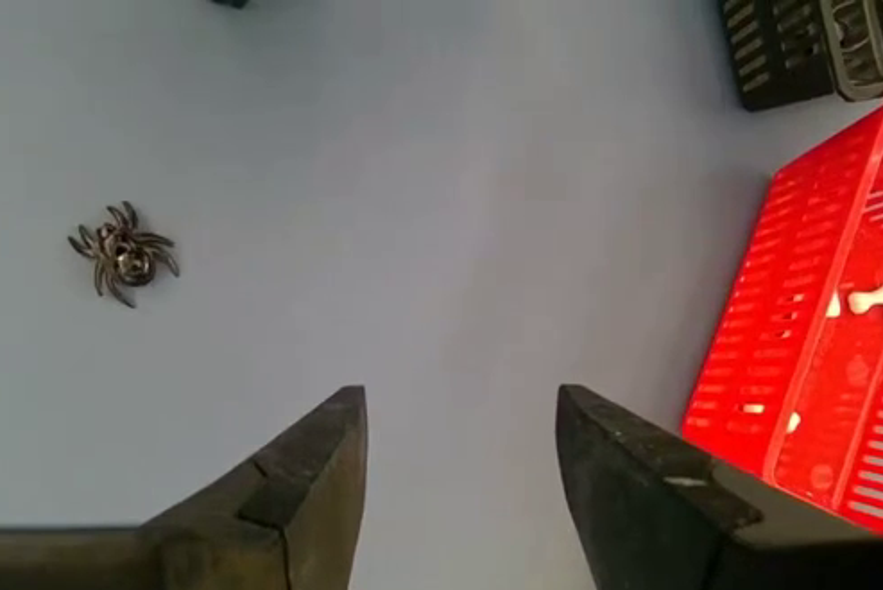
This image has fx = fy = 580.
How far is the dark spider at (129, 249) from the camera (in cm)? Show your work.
Real span ≈ 2.3 cm
Edges: (93, 275), (153, 233)
Span in the image = sqrt((153 - 93)^2 + (275 - 233)^2) = 73 px
Distance from the camera = focal length * real span / span in the image = 580 * 2.3 / 73 = 18.3 cm
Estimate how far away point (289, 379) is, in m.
0.20
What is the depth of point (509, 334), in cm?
22.0
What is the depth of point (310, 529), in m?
0.07
